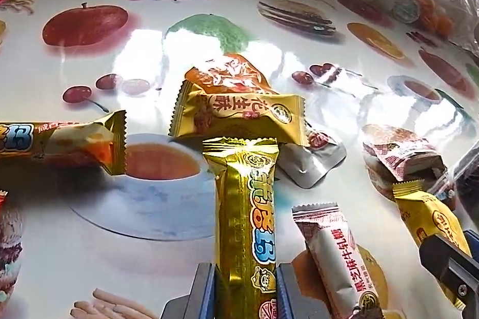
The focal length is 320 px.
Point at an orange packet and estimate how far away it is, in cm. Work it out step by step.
Location: (228, 75)
Edge pixels: (184, 74), (262, 73)
Span in pixels = √((262 − 184)² + (74 − 73)²) = 78 px
Actual span ≈ 5.8 cm
Depth = focal length × actual span / span in pixels = 320 × 5.8 / 78 = 23.8 cm
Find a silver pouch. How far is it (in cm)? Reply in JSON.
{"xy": [308, 162], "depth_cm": 19.3}
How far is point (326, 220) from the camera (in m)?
0.154
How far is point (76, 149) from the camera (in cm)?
14.7
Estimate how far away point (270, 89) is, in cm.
22.4
